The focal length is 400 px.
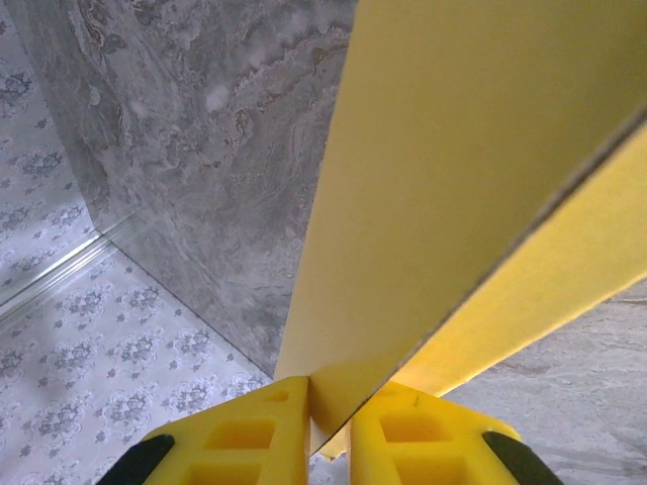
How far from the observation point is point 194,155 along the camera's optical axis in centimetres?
33.5

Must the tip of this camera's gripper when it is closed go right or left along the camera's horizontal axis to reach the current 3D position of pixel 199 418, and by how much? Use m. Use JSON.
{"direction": "left", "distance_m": 0.023}

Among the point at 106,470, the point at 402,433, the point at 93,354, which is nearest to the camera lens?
the point at 402,433

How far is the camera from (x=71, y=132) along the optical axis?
461mm

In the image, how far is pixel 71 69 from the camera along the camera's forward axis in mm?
365

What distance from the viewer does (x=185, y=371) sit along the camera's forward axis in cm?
61.6

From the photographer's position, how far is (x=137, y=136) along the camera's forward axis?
0.373 meters

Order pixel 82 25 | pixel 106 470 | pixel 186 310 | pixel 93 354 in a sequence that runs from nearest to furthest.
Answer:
pixel 82 25, pixel 106 470, pixel 93 354, pixel 186 310

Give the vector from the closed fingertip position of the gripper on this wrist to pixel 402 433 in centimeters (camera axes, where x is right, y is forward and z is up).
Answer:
(1.3, -2.1, 0.0)

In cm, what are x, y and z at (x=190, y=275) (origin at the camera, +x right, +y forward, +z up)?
(-18.1, 53.2, -4.4)

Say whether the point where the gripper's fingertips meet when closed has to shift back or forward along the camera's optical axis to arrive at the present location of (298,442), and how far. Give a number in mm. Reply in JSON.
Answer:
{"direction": "back", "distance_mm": 29}

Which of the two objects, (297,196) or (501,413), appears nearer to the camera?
(297,196)

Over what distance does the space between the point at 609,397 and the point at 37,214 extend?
66.2 centimetres

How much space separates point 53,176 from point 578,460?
65.1 cm

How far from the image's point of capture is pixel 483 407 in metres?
0.321

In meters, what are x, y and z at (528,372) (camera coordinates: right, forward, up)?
(0.136, 0.263, -0.087)

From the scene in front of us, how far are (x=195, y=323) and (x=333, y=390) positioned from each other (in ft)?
2.065

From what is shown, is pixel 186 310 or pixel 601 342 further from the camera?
pixel 186 310

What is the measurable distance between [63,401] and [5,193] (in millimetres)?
295

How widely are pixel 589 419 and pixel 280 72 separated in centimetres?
29.5

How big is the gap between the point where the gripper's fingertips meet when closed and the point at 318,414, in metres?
0.009

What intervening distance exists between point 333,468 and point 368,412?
0.612 meters

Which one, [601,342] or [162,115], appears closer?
[601,342]

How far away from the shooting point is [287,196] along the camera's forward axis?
0.970ft

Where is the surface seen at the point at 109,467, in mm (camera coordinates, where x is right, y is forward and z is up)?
(-290, 526, -303)

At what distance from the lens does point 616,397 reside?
232mm

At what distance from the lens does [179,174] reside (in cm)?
37.3
